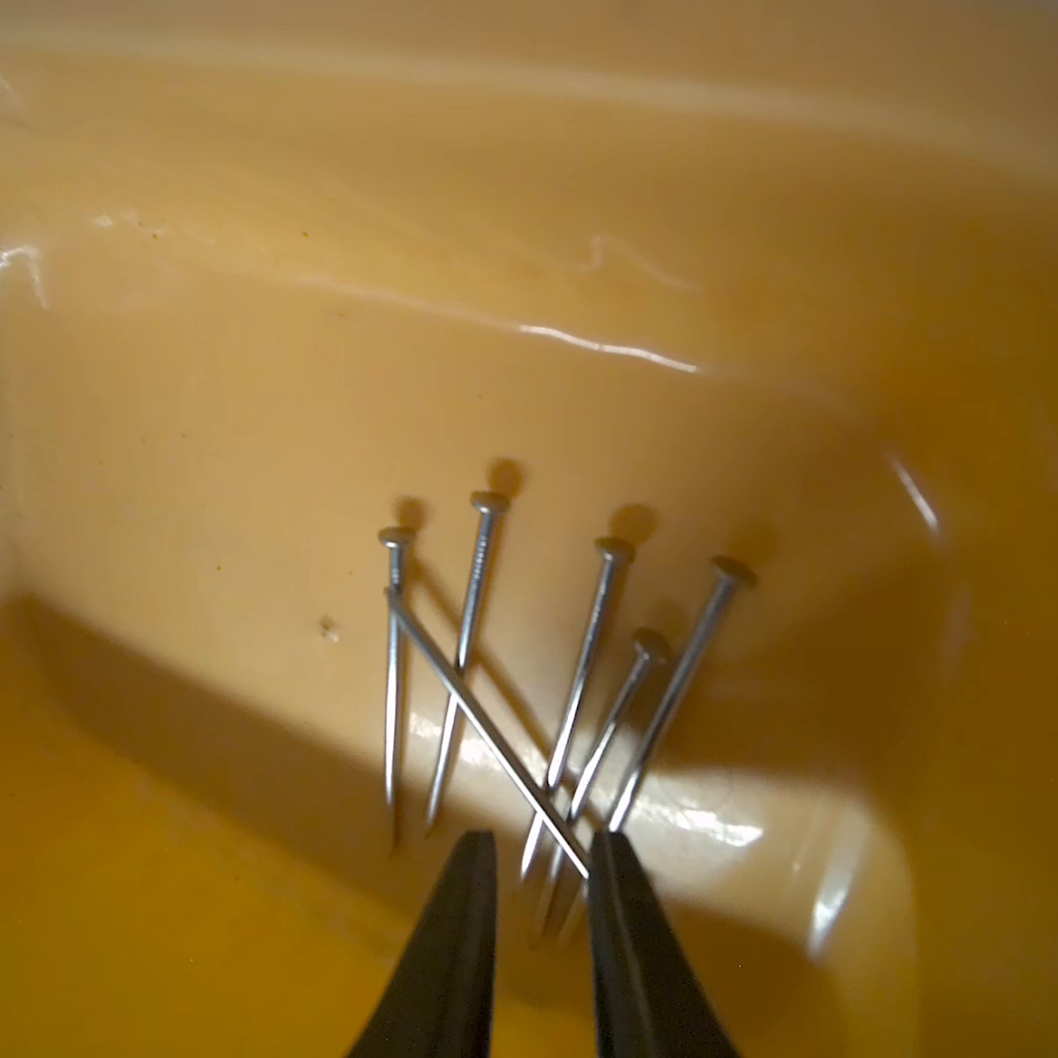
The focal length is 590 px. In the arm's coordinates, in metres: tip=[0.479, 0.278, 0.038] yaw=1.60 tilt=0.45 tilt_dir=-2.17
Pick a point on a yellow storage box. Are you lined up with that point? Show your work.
Yellow storage box: at (240, 274)
Spot straight below the gripper: (577, 789)
Offset right in the image ~ -0.069 m
Offset up in the image ~ 0.089 m
Image right, in the arm's axes = (cos(yaw), sin(yaw)) = (cos(1.60), sin(1.60)) = (-0.029, 1.000)
Image up, in the arm's axes = (-sin(yaw), cos(yaw)) = (-1.000, -0.029)
Move = offset right * image right + offset up * image up = -0.069 * (-0.029, 1.000) + 0.089 * (-1.000, -0.029) = (-0.087, -0.072) m
Target = tip + move = (0.479, 0.278) + (-0.087, -0.072) = (0.392, 0.206) m
Length of the move = sqrt((-0.087)**2 + (-0.072)**2) = 0.113 m
Lined up (within 0.02 m)? 0.113 >= 0.02, so no
